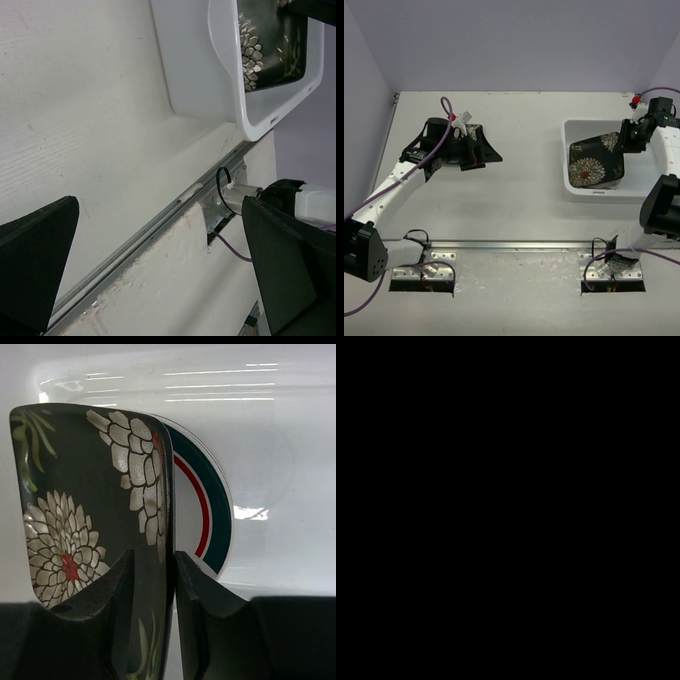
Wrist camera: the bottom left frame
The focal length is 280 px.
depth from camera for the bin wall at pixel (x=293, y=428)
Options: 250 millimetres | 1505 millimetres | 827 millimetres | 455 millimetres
250 millimetres
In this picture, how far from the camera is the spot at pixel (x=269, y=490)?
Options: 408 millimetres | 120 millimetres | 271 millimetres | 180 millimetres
271 millimetres
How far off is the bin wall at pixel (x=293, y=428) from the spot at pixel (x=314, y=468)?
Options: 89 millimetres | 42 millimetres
42 millimetres
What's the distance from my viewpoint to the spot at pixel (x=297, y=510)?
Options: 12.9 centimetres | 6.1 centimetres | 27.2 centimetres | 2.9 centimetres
27.2 centimetres
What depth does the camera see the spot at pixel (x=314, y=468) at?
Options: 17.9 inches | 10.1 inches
10.1 inches
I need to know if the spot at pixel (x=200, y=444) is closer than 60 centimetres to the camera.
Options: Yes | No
Yes
